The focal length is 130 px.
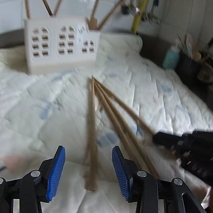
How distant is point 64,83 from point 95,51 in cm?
14.0

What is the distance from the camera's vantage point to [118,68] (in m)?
0.382

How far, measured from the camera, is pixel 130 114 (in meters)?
0.225

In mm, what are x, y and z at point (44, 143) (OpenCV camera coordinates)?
(-80, 47, 148)

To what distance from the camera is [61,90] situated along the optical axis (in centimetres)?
24.0

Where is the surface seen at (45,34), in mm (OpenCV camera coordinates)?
(-128, -163, 227)

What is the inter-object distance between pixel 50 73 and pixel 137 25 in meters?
0.445

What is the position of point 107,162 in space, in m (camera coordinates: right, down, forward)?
(0.004, 0.070, 0.148)

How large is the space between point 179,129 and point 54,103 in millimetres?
247

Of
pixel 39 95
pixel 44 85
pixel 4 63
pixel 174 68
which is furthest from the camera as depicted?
pixel 174 68

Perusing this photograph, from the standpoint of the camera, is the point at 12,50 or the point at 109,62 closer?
the point at 12,50

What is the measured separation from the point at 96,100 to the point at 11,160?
0.175 meters

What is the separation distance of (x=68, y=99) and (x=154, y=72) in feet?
1.085

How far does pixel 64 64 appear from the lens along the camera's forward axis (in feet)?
0.986

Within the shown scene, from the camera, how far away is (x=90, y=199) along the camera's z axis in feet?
0.360

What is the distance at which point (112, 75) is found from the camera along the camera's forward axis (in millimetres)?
332

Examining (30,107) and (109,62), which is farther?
(109,62)

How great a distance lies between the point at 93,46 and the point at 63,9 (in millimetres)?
183

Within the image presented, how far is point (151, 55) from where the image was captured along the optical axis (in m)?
0.642

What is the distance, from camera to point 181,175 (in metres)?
0.149

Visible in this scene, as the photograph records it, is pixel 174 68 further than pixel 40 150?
Yes

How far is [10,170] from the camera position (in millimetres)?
105

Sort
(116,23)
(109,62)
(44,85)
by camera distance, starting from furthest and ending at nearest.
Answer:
(116,23), (109,62), (44,85)
